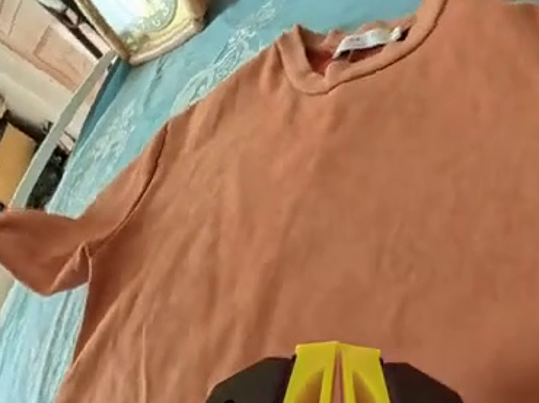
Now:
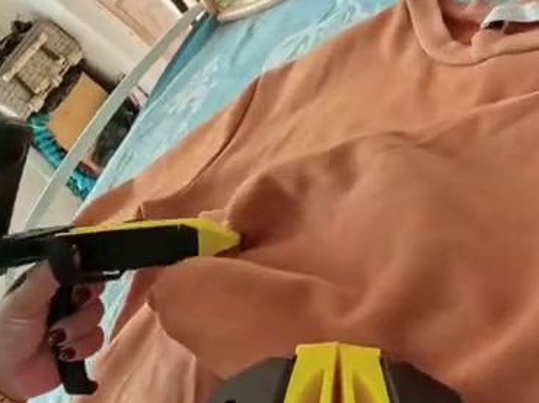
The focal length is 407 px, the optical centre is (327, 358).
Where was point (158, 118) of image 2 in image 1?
[86, 164]
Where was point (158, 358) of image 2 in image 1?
[114, 368]
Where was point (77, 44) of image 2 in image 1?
[0, 96]
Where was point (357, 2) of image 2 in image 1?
[245, 40]
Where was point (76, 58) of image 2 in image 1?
[1, 111]
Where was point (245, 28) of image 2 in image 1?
[154, 70]
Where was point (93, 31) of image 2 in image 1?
[15, 82]
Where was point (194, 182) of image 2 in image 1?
[126, 220]
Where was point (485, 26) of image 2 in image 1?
[336, 57]
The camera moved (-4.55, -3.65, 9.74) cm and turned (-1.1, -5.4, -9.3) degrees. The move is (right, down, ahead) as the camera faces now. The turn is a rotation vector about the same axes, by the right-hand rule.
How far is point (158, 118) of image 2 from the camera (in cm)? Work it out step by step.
Match in image 1: (86, 164)
Lens distortion: too large to triangulate
Estimated depth ~ 87.1 cm
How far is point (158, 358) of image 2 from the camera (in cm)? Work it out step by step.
Match in image 1: (114, 368)
Lens distortion: too large to triangulate
Estimated depth ~ 40.0 cm
